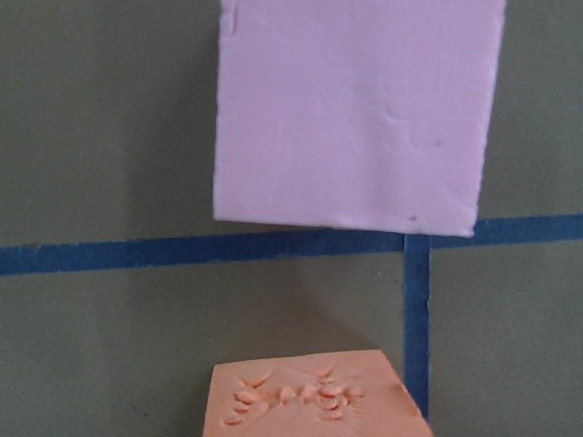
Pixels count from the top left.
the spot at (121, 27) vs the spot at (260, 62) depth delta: 5.2 centimeters
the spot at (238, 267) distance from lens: 17.7 centimeters
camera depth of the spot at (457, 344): 19.0 centimeters
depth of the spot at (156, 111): 16.7 centimeters
